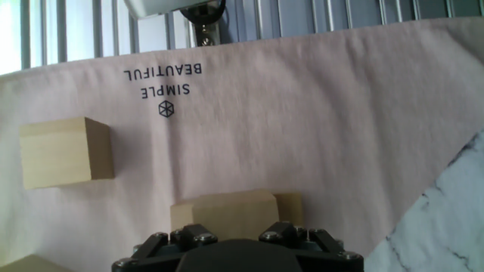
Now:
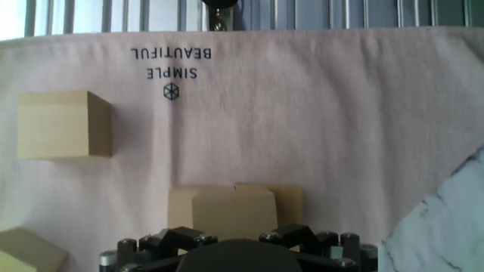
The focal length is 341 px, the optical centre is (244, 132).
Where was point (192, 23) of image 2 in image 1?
[181, 41]
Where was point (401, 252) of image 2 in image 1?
[405, 246]
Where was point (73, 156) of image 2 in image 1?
[77, 181]
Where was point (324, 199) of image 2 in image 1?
[324, 201]
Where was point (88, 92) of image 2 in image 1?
[86, 118]
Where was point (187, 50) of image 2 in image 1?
[178, 67]
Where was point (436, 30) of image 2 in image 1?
[420, 24]
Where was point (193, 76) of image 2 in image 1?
[186, 92]
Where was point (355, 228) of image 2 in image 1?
[358, 226]
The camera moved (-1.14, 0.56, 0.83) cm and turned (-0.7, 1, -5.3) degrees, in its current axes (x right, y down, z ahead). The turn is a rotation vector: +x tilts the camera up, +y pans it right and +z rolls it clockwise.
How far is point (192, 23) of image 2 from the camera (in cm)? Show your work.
In image 1: (181, 41)
Lens distortion: small
With the camera's turn undone = (181, 41) rotated by (0.7, -1, 5.3) degrees = (184, 30)
Disparity in x = 184 - 192 = -8 px, too small to triangulate
Estimated depth ≈ 37.2 cm
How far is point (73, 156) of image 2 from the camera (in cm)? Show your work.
In image 1: (77, 181)
Lens distortion: small
With the camera's turn undone = (77, 181) rotated by (0.7, -1, 5.3) degrees = (66, 161)
Disparity in x = 66 - 73 = -7 px, too small to triangulate
Estimated depth ≈ 29.5 cm
